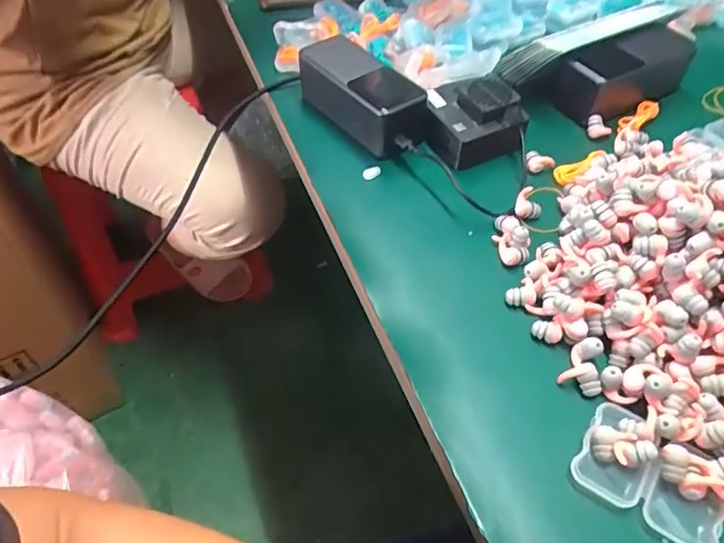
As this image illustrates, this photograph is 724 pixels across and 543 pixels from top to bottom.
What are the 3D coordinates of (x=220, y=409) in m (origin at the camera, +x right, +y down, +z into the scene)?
(-0.292, 0.286, 1.127)

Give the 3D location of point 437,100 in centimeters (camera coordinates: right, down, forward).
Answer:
(6.8, -15.4, 49.1)

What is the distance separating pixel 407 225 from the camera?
423 millimetres

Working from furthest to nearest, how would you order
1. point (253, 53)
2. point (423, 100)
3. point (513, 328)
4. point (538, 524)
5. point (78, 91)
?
point (253, 53), point (78, 91), point (423, 100), point (513, 328), point (538, 524)

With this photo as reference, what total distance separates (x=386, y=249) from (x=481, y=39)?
0.886ft

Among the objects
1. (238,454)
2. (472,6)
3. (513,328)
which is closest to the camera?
(513,328)

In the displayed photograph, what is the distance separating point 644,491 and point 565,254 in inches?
6.10

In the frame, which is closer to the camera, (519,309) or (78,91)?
(519,309)

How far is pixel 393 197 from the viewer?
445 millimetres

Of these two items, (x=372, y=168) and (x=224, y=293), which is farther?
(x=224, y=293)

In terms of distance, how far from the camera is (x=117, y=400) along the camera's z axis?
1113 millimetres

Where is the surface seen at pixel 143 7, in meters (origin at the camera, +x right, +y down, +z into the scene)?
(-0.299, -0.362, 0.747)

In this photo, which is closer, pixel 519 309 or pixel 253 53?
pixel 519 309

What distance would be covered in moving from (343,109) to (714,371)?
34.1 centimetres

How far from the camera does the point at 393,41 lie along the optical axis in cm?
52.8

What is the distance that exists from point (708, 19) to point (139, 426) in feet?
3.752

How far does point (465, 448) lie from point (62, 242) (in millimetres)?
1326

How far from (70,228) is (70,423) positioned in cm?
85.0

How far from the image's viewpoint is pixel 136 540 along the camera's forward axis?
259mm

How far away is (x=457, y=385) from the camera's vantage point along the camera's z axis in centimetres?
33.9

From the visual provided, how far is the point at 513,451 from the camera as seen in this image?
31.5cm

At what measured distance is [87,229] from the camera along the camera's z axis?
4.529 ft

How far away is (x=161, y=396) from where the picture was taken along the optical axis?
113.2 cm
